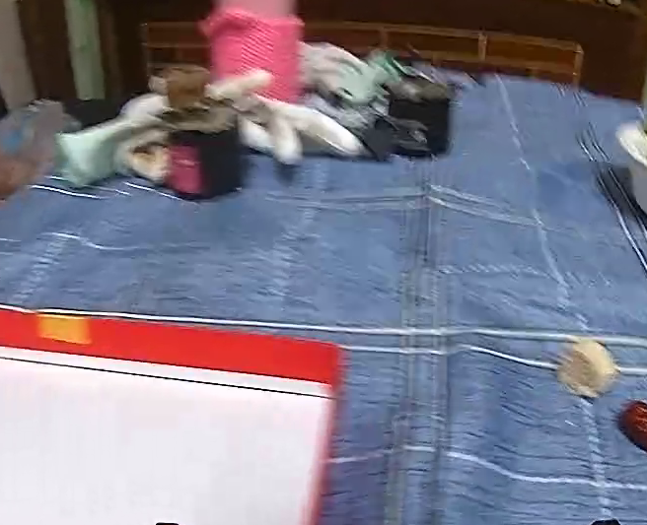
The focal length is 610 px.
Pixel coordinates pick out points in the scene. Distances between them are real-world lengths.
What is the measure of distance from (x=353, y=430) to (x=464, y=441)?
4.6cm

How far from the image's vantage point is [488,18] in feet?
3.702

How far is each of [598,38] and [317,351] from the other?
111.9cm

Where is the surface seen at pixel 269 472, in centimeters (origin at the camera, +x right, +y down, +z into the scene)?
(-2.2, 7.9, 22.2)

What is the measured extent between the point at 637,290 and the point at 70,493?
1.017 feet

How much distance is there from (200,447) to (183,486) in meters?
0.020

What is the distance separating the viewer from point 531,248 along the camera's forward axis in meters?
0.360

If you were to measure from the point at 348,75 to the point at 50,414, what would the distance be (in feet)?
1.477

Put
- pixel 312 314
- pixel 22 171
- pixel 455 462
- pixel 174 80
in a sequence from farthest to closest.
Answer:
pixel 22 171 > pixel 174 80 > pixel 312 314 > pixel 455 462

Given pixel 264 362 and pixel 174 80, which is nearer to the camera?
pixel 264 362

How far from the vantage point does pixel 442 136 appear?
1.589 ft

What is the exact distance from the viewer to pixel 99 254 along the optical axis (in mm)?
362

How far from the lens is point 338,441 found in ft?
0.779

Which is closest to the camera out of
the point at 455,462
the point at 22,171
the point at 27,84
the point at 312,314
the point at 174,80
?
the point at 455,462

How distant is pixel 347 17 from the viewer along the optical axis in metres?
1.186

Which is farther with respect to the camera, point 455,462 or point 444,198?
point 444,198

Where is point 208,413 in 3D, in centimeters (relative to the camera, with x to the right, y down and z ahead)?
(-4.9, 6.2, 24.9)

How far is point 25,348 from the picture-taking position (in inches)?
10.89

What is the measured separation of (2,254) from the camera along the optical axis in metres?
0.361

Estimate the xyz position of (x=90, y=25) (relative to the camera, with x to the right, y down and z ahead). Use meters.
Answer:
(-0.647, -0.674, 1.514)

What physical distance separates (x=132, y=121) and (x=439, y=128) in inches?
9.35

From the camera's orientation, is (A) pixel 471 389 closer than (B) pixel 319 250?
Yes

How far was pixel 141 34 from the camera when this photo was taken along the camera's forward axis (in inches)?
53.45
